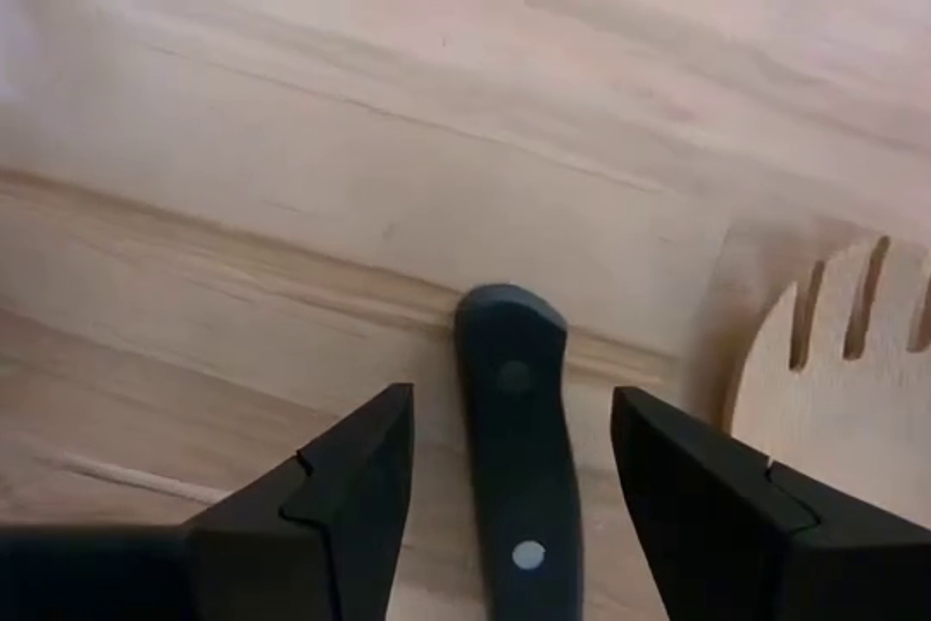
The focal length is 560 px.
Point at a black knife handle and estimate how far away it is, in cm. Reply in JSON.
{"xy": [514, 439], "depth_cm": 11.7}
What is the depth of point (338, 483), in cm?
6.6
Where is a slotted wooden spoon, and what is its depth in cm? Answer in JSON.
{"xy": [861, 373], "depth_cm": 12.7}
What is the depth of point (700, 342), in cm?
12.6
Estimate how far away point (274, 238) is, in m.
0.12
